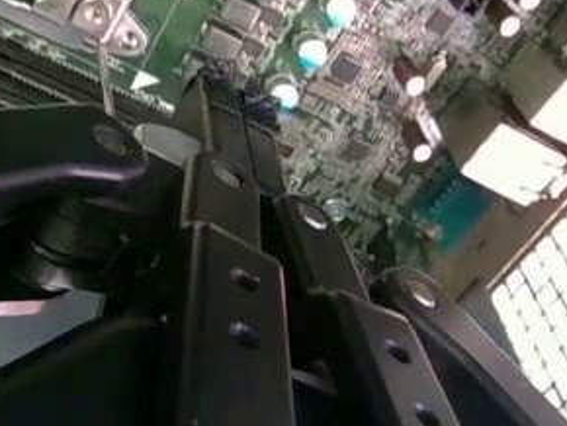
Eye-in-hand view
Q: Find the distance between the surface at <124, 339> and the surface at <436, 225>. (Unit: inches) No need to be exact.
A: 7 inches
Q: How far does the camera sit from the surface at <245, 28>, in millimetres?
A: 207 millimetres
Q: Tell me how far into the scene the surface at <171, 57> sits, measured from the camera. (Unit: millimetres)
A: 217 millimetres
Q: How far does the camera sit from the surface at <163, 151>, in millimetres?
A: 125 millimetres
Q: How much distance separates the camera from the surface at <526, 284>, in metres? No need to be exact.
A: 0.22 metres
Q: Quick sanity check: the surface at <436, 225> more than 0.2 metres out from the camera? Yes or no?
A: yes
